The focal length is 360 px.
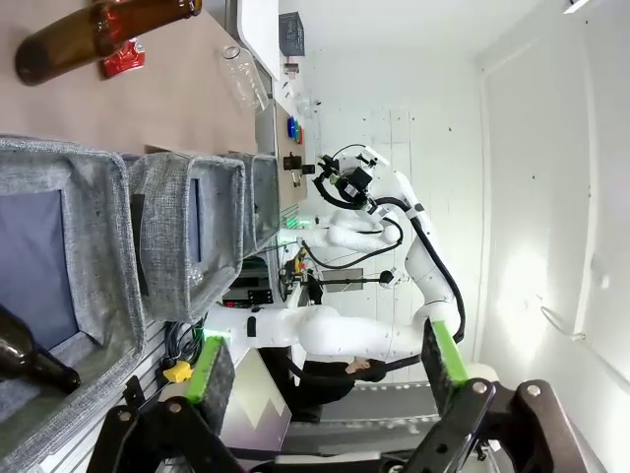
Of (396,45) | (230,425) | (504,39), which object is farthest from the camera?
(396,45)

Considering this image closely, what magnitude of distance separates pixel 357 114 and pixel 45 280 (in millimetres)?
3546

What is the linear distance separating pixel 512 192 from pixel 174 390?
11.133ft

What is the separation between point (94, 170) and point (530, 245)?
3122 millimetres

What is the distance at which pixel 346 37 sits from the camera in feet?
9.95

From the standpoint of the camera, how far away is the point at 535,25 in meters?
1.93

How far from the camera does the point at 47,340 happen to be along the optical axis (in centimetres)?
27.7

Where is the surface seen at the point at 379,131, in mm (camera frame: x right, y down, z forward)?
(661, -1129, 3504)

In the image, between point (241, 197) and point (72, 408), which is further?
point (241, 197)

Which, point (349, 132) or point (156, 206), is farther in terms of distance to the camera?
point (349, 132)

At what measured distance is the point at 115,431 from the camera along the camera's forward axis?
81 mm

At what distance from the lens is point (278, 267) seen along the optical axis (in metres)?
2.11

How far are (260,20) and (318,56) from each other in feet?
8.15

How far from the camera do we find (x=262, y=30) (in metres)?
1.18

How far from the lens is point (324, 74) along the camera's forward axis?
341.4 cm

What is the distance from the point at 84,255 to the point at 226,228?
0.37 metres

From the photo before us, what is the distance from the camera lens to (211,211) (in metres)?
0.68

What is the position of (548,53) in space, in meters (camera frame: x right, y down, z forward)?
(1.659, -1.333, 1.891)

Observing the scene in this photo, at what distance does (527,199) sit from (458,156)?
1001 millimetres

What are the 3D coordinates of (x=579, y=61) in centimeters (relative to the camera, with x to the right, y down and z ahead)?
(165.7, -112.8, 158.3)

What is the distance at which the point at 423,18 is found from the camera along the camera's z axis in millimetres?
2497

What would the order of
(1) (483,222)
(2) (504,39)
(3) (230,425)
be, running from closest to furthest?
(3) (230,425) < (2) (504,39) < (1) (483,222)

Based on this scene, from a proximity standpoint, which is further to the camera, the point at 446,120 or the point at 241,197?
the point at 446,120
